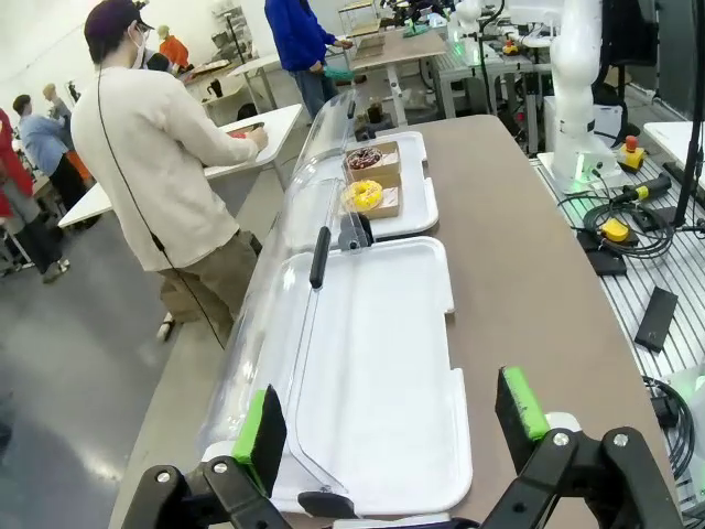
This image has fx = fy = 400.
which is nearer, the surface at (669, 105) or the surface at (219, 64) surface at (669, 105)
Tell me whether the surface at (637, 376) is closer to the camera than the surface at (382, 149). yes
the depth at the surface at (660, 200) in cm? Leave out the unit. 83
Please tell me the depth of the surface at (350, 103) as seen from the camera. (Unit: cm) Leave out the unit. 82
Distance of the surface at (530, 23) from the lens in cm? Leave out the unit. 203
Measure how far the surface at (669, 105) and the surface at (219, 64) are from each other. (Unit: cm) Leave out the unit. 456
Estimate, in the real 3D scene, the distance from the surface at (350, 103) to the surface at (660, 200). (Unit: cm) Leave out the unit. 84
